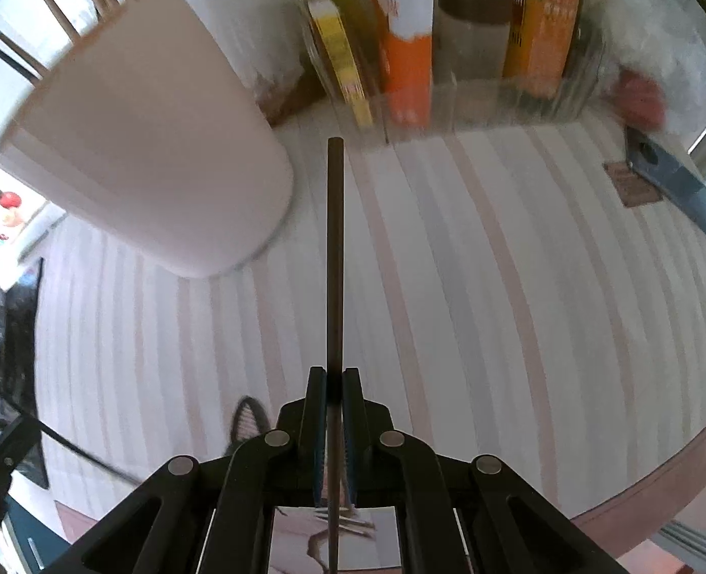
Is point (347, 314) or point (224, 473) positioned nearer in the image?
point (224, 473)

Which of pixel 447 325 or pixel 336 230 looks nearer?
pixel 336 230

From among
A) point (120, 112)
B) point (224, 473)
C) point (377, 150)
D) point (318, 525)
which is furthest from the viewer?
point (377, 150)

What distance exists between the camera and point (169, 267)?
8.80 inches

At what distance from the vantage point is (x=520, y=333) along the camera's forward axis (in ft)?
0.616

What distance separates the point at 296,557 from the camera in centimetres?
16.3

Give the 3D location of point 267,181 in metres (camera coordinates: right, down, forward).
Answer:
(-0.061, -0.077, 0.210)

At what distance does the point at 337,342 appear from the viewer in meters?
0.108

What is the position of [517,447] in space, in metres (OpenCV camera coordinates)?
(0.112, 0.106, 0.167)

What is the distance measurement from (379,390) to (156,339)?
203 millimetres

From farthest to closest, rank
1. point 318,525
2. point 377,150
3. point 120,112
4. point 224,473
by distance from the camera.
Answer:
point 377,150, point 318,525, point 120,112, point 224,473

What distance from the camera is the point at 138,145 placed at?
0.371 ft

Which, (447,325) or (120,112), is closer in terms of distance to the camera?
(120,112)

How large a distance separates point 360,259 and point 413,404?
10.7 centimetres

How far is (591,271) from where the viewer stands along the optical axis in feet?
0.612

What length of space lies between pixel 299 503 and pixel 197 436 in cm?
20.1

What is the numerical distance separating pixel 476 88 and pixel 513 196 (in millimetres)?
99

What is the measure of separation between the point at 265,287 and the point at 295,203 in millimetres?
74

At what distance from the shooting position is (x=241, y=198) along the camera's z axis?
19.4cm

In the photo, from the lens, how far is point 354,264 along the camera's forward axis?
0.223 metres

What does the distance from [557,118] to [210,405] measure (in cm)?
40.5

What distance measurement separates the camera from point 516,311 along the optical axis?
0.630 ft

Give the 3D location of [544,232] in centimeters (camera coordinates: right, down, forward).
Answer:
(14.7, -4.2, 20.2)
